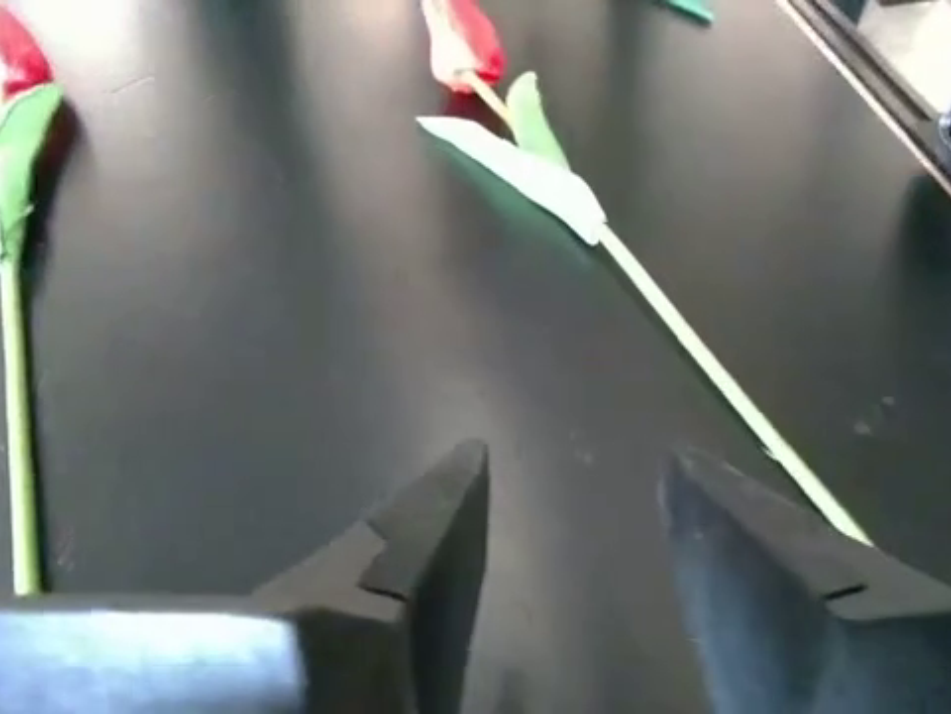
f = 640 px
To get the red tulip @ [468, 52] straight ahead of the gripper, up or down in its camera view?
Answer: up
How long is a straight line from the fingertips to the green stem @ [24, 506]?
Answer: 0.159 meters
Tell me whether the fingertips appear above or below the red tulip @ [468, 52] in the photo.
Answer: below
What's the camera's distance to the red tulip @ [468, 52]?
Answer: 0.271 meters
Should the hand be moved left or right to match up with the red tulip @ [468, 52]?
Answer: left
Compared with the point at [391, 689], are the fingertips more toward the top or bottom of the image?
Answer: top
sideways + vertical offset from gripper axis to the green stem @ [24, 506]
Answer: 0.145 meters left, 0.040 meters down
